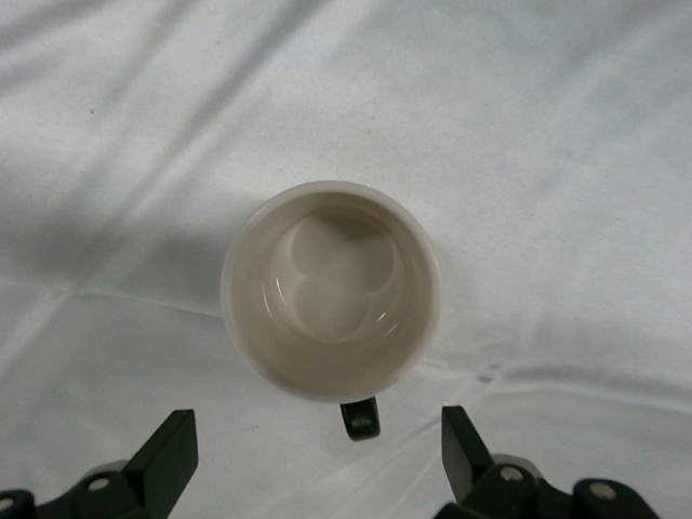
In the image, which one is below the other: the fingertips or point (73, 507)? point (73, 507)
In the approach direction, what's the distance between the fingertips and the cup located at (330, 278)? 3.7 in
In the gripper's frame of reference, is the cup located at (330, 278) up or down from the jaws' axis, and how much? up 1.5 in
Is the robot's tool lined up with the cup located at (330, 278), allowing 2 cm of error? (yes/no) no
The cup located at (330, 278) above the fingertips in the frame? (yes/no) yes
